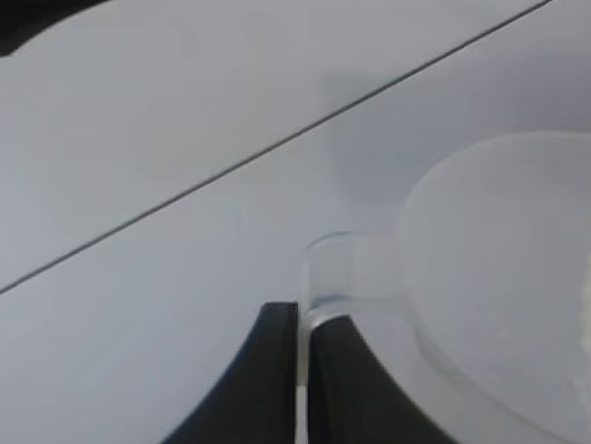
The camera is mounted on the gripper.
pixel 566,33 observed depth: 43.4 cm
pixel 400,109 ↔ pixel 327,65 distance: 6.6 cm
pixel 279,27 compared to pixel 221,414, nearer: pixel 221,414
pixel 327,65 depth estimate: 48.0 cm
